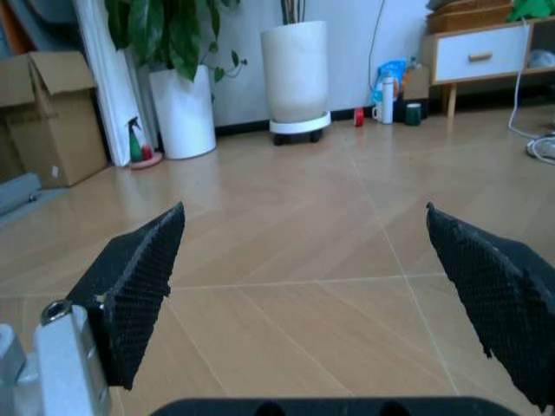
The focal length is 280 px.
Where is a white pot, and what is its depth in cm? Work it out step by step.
Pixel: (182, 100)
Edge pixels: (157, 116), (212, 109)
Span in the image = sqrt((212 - 157)**2 + (116 - 109)**2) = 55 px
True span ~ 34.7 cm
Depth = focal length * true span / span in the image = 280 * 34.7 / 55 = 176.7 cm
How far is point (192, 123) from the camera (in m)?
1.76
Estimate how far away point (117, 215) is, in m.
1.19
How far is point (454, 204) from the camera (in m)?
0.89
